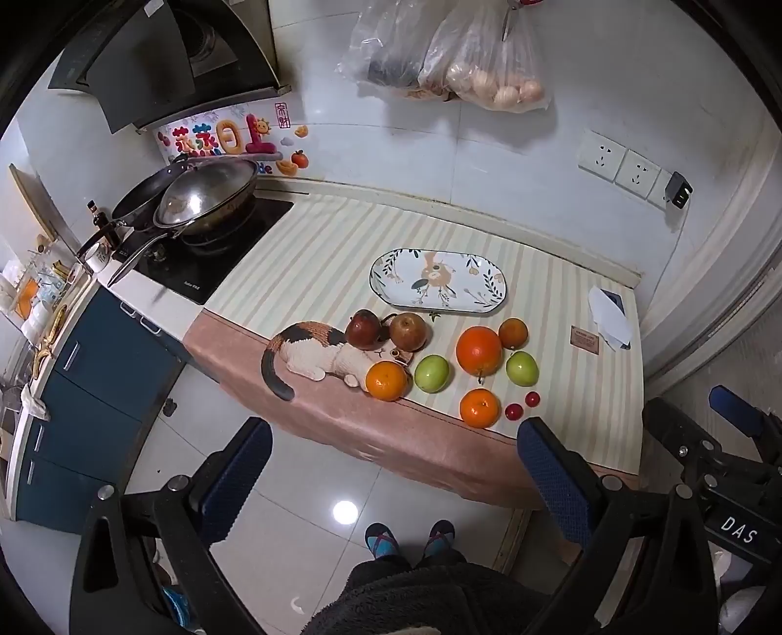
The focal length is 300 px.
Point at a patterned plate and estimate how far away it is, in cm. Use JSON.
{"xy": [408, 279], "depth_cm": 60.8}
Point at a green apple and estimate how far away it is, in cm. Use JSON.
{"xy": [433, 371], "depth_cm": 45.3}
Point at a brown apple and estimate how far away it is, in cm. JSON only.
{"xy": [408, 331], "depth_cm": 48.5}
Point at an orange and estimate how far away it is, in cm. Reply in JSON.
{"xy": [479, 406], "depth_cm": 42.5}
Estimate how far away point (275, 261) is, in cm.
65.8
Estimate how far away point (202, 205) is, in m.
0.552
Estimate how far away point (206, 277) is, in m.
0.637
